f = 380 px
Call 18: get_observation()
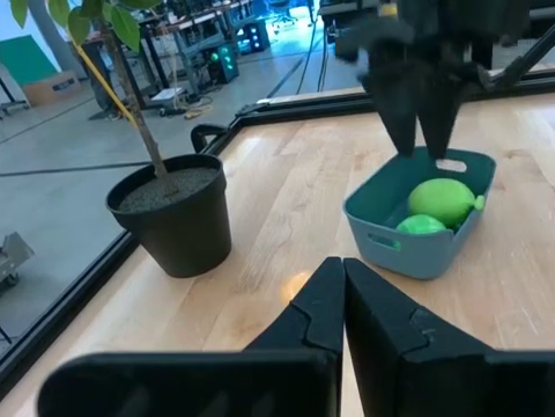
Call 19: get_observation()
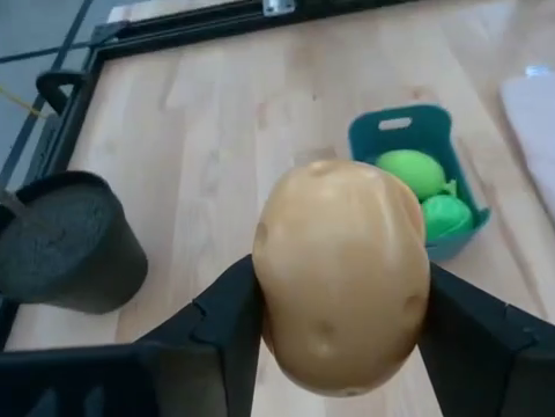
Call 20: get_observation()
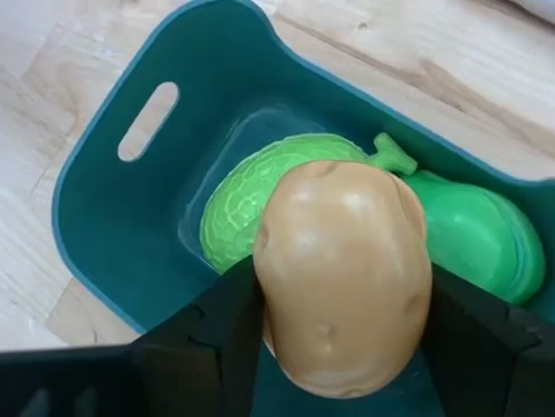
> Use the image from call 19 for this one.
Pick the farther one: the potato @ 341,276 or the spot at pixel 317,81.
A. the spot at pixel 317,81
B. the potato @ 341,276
A
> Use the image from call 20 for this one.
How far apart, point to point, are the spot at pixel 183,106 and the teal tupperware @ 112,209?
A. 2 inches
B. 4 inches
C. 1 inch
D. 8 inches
A
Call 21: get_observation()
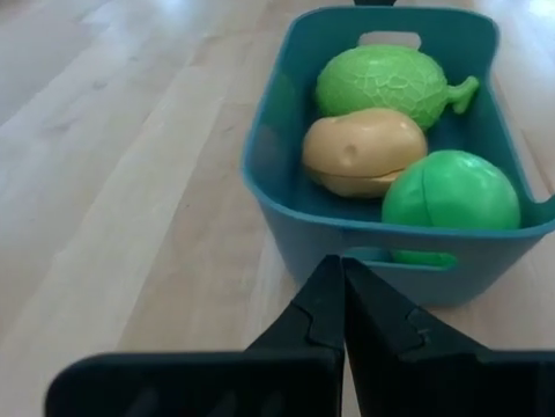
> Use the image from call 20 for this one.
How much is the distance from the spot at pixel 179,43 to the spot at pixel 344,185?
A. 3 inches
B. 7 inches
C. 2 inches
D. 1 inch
A
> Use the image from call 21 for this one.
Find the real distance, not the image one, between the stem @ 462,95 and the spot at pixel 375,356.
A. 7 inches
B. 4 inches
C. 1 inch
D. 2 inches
A
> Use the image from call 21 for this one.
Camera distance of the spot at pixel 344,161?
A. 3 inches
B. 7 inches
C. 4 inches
B
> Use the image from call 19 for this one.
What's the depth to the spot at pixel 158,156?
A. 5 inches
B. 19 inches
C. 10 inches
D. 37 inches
B
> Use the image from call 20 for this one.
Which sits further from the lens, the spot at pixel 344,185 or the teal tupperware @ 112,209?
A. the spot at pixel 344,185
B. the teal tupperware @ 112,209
B
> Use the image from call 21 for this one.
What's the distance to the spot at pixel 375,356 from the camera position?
3 inches.
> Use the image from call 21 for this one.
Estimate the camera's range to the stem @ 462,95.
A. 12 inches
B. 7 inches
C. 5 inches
B
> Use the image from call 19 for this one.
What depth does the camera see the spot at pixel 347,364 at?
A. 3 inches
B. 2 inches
A
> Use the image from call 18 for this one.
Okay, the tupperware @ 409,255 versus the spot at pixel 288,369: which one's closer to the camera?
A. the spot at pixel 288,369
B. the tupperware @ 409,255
A
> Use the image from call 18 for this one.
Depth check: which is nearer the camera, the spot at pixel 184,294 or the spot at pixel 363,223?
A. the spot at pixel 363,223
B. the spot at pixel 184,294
A
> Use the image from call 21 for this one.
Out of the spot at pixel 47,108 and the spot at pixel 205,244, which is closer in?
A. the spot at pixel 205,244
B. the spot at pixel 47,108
A
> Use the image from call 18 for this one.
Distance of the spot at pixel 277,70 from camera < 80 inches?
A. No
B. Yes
A
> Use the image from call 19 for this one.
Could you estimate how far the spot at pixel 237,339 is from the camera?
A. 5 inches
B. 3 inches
B
